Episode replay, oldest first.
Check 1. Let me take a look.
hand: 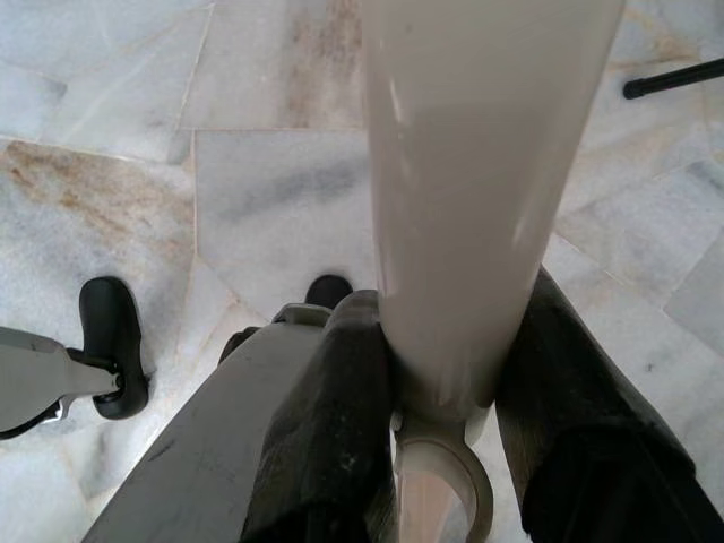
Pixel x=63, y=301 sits 0.649 meters from the camera.
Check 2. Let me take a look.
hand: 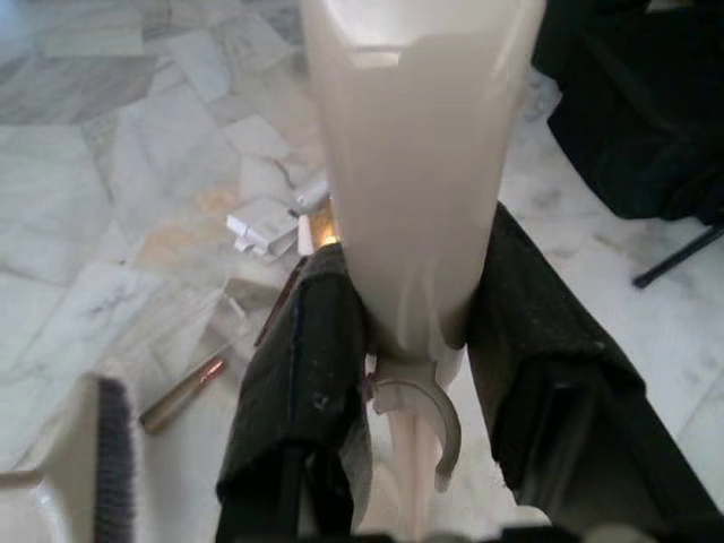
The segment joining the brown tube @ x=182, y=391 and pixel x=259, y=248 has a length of 0.305 meters.
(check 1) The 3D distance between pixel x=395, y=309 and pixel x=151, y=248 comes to 0.652 meters.
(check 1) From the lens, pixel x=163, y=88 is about 0.620 meters away.
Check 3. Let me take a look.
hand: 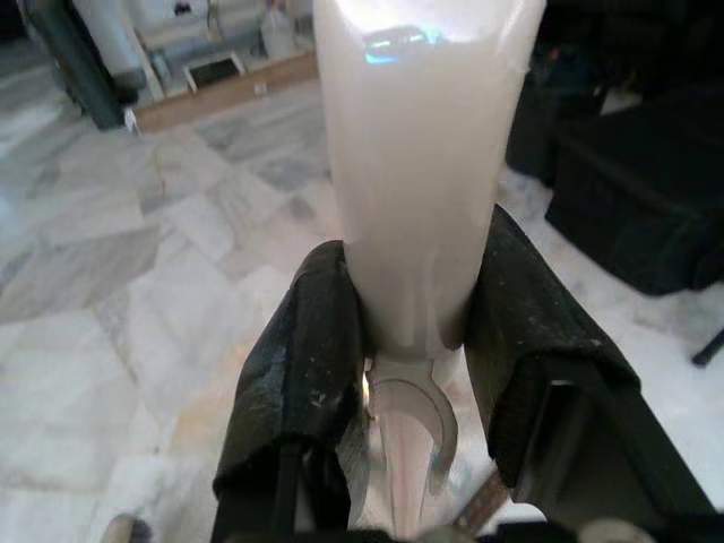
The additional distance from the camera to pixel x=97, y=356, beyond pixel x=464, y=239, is 1.001 meters.
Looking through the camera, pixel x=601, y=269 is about 1.054 meters away.
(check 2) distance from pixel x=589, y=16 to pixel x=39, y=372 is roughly 1.388 meters
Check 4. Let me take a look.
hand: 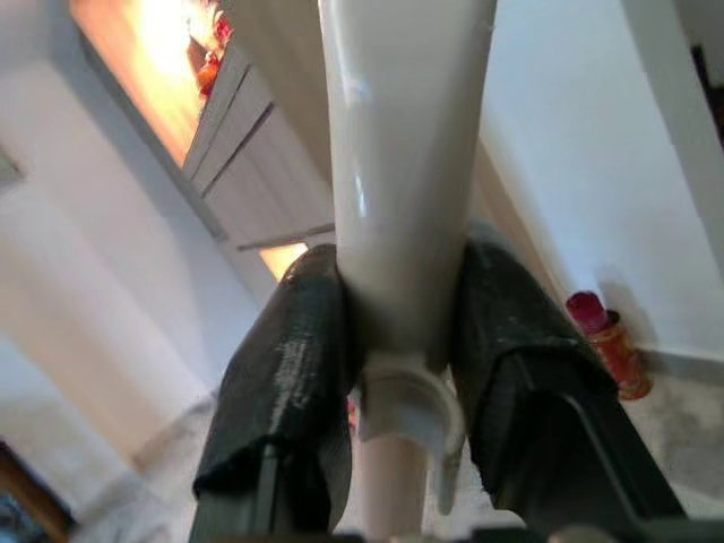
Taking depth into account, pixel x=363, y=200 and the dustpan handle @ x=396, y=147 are 0.009 meters apart.
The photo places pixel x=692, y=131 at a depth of 0.878 meters.
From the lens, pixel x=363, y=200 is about 0.068 meters away.
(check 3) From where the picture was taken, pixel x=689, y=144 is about 0.944 meters away.
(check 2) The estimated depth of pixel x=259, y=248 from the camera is 0.927 meters.
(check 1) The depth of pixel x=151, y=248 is 0.644 meters.
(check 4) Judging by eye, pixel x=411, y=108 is 0.063 meters from the camera.
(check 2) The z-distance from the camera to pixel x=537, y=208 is 1.002 meters.
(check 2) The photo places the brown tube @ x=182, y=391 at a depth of 0.799 meters.
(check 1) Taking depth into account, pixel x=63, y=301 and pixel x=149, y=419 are 0.208 meters apart.
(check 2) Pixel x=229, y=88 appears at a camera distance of 1.256 meters.
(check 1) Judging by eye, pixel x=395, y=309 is 0.066 meters from the camera.
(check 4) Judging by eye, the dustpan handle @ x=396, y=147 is 0.064 meters from the camera.
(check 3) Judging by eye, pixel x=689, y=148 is 0.933 meters from the camera.
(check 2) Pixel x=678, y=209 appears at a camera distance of 0.940 meters.
